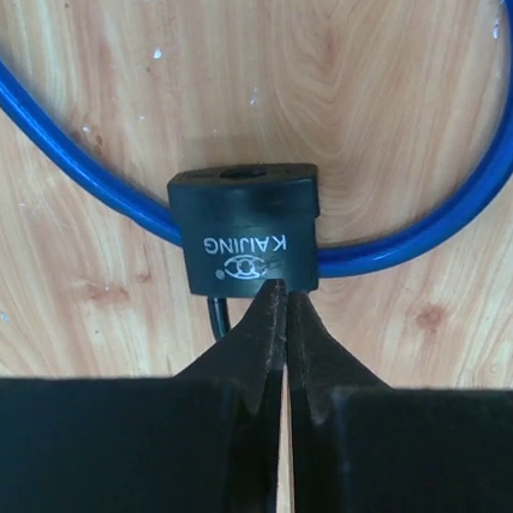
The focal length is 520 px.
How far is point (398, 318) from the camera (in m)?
0.243
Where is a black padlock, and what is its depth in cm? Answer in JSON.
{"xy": [246, 206], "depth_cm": 18.7}
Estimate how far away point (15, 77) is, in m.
0.215
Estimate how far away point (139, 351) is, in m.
0.300
